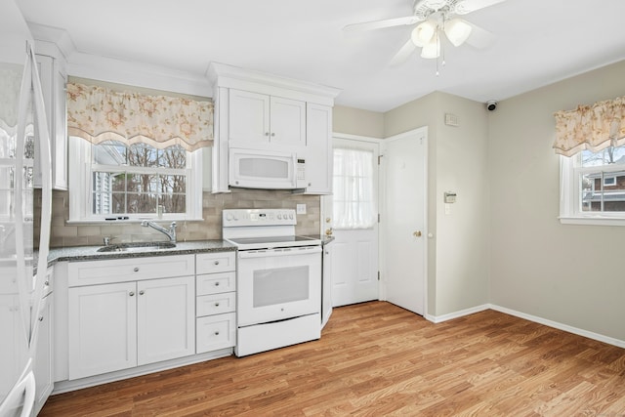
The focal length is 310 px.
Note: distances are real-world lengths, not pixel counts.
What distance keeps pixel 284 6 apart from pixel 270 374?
2482mm

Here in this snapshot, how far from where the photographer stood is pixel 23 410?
2.30 feet

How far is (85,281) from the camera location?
80.8 inches

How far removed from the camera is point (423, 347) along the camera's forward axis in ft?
8.83

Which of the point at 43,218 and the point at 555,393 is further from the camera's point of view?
the point at 555,393

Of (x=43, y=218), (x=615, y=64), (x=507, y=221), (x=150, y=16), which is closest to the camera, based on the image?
(x=43, y=218)

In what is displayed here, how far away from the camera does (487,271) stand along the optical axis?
3689 millimetres

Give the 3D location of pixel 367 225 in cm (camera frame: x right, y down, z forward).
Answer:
(69, 21, 388)

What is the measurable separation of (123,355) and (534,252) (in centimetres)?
382

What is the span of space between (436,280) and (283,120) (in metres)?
2.26

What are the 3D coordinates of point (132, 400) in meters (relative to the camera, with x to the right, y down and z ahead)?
(-1.13, 1.21, 1.95)

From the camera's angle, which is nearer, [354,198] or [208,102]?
[208,102]

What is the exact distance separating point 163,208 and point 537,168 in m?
3.71

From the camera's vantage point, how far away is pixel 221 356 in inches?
98.6

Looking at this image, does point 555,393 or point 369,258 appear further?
point 369,258

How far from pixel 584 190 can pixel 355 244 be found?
2.28 meters

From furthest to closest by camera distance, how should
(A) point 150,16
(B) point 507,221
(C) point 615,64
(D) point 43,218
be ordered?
(B) point 507,221
(C) point 615,64
(A) point 150,16
(D) point 43,218

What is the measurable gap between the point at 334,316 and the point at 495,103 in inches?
120

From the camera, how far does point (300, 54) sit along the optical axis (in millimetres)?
2510

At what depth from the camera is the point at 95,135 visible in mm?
2523

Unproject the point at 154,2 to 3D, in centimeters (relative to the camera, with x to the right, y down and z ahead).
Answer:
(-96, -126, 189)

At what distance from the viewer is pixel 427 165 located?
3.36 m

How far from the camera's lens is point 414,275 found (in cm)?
353
